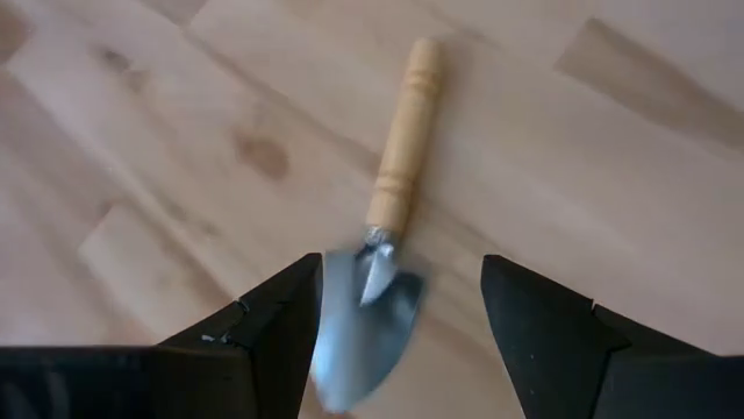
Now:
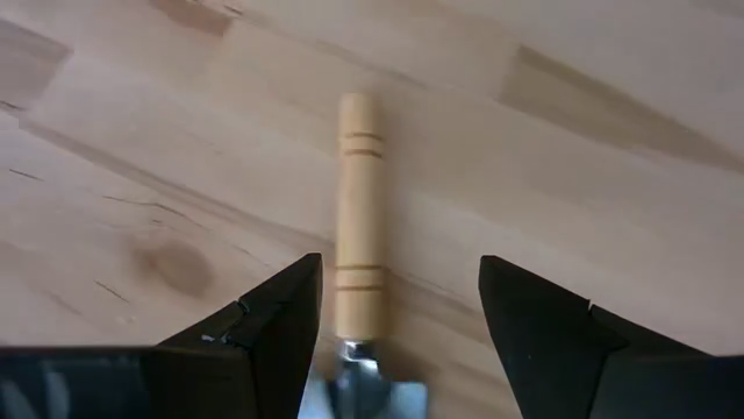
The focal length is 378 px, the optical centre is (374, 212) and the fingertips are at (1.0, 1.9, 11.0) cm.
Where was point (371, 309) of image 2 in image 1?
[397, 211]
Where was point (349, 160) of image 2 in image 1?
[408, 92]
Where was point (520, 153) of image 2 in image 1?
[563, 116]
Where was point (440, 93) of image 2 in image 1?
[505, 53]
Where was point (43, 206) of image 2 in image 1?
[187, 96]
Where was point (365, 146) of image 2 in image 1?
[423, 83]
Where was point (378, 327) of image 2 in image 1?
[399, 225]
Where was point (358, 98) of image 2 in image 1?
[428, 42]
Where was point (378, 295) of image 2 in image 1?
[404, 201]
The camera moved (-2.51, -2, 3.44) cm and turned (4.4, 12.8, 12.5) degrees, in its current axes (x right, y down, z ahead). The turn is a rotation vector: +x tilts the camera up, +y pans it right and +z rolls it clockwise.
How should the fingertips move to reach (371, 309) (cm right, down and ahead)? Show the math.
Match in image 1: (397, 211)
Lens distortion: small
With the camera's turn undone = (397, 211) rotated by (-4.4, -12.8, -12.5) degrees = (315, 244)
Parallax in y = 244 - 309 = -65 px
Pixels from centre = 244 - 212 = 32 px
Depth = (focal length * move down - pixels from centre * move ahead) / parallax = (378 * (-2) - 32 * 3.44) / (-65) = (-756 - 110.08) / (-65) = -866.08 / (-65) = 13.3 cm
Right of the camera = (x - centre x) * depth / focal length = (371 - 374) * 13.3 / 378 = -0.1 cm
Down from the camera = (y - centre y) * depth / focal length = (309 - 212) * 13.3 / 378 = 3.4 cm
Offset = (right, down, depth) - fingertips = (-0.1, 3.4, 13.3) - (1.0, 1.9, 11.0) = (-1.1, 1.5, 2.3) cm
Is that point where the fingertips would close? no
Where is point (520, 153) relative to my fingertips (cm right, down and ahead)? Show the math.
Match in image 1: (563, 116)
Lens distortion: small
With the camera's turn undone = (563, 116) rotated by (-4.4, -12.8, -12.5) degrees = (446, 126)
Parallax in x = 446 - 520 = -74 px
Pixels from centre = 446 - 374 = 72 px
Depth = (focal length * move right - pixels from centre * move ahead) / parallax = (378 * (-2.51) - 72 * 3.44) / (-74) = (-948.78 - 247.68) / (-74) = -1196.46 / (-74) = 16.2 cm
Right of the camera = (x - centre x) * depth / focal length = (520 - 374) * 16.2 / 378 = 6.3 cm
Down from the camera = (y - centre y) * depth / focal length = (153 - 212) * 16.2 / 378 = -2.5 cm
Offset = (right, down, depth) - fingertips = (6.3, -2.5, 16.2) - (1.0, 1.9, 11.0) = (5.3, -4.4, 5.2) cm
Is that point where the fingertips would close? no
